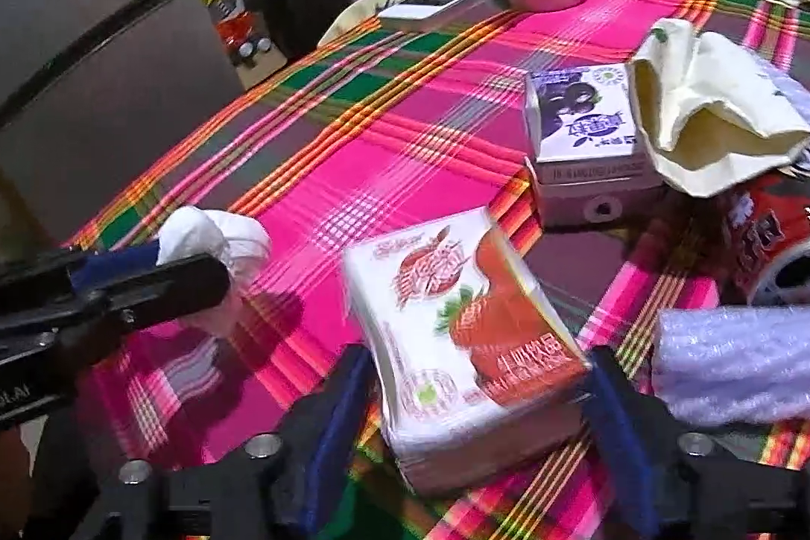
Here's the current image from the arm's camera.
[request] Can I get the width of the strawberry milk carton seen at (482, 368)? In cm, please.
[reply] 4.7
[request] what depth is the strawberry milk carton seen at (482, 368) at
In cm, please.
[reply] 10.5
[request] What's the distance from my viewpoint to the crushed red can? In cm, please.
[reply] 10.6
